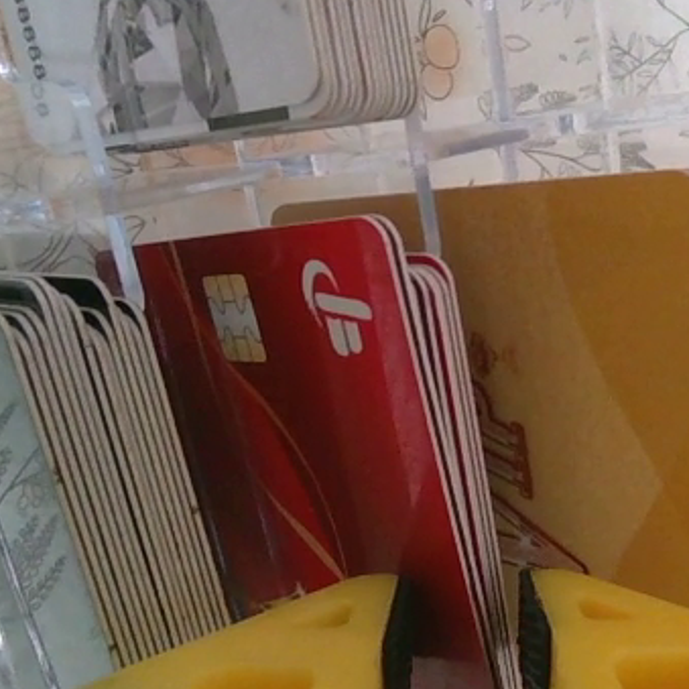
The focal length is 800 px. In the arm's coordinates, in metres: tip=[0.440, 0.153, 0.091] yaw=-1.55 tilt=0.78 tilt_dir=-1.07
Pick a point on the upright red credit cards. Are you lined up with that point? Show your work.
Upright red credit cards: at (289, 409)
Spot straight below the gripper: (467, 608)
Error right in the image ≈ -0.015 m
Error up in the image ≈ 0.024 m
Image right, in the arm's axes = (cos(yaw), sin(yaw)) = (cos(-1.55), sin(-1.55)) = (0.021, -1.000)
Image up, in the arm's axes = (-sin(yaw), cos(yaw)) = (1.000, 0.021)
Move = error right × image right + error up × image up = -0.015 × (0.021, -1.000) + 0.024 × (1.000, 0.021) = (0.024, 0.016) m
Goal = tip + move = (0.440, 0.153) + (0.024, 0.016) = (0.464, 0.169) m
Length of the move = √(0.024² + 0.016²) = 0.029 m
Lined up (within 0.02 m)? 0.029 ≥ 0.02, so no
